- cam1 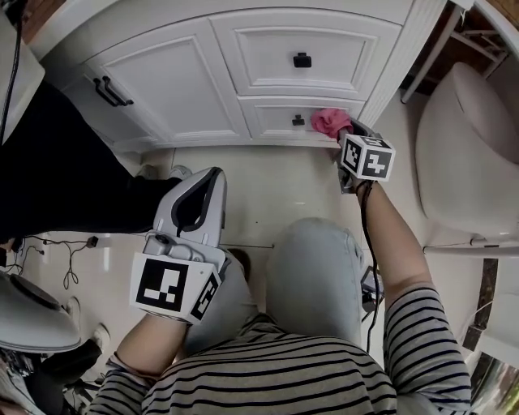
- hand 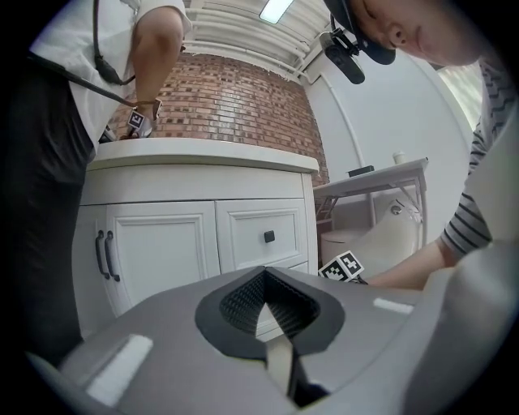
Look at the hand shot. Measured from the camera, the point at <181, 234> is 25.4cm away.
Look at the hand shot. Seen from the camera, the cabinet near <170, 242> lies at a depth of 24.1cm.
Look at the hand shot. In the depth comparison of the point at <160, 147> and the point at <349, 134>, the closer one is the point at <160, 147>.
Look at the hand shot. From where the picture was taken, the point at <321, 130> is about 134.2cm away.
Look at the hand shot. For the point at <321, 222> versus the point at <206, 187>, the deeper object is the point at <321, 222>.
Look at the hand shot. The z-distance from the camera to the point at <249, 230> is 32.4cm.
